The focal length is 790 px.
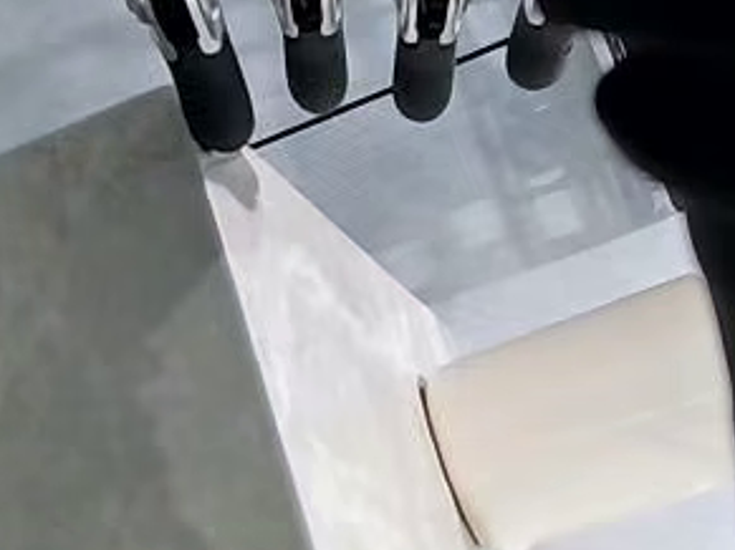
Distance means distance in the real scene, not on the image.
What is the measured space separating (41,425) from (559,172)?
0.542 metres

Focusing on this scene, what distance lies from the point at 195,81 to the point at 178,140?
0.012 meters

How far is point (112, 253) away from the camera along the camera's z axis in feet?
0.447

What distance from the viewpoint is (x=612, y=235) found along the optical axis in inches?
24.11

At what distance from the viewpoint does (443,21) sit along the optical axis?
5.81 inches

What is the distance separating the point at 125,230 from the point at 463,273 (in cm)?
50.7

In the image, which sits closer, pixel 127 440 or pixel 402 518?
pixel 127 440

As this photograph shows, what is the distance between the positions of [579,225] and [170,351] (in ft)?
1.729

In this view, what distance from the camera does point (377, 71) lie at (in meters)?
0.657

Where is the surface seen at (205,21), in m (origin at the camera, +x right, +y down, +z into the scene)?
(-0.026, -0.041, 0.125)

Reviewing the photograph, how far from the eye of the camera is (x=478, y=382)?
33.7 centimetres

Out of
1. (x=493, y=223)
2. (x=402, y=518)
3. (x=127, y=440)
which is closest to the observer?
(x=127, y=440)

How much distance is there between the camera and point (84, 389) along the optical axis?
0.134 meters

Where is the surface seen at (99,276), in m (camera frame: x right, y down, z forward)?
(-0.045, 0.000, 0.136)

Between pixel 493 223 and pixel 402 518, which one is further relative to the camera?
pixel 493 223

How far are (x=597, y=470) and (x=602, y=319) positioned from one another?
6.2cm

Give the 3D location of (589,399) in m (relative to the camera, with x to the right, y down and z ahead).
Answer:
(0.088, 0.049, 0.317)

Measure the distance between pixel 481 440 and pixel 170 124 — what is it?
0.734 feet

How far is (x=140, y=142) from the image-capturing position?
13.9cm

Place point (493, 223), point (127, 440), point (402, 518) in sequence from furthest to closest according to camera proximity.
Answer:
point (493, 223) > point (402, 518) > point (127, 440)

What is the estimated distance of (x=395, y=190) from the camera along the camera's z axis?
2.119ft

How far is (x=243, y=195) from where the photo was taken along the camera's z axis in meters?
0.155

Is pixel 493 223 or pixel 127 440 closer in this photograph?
pixel 127 440
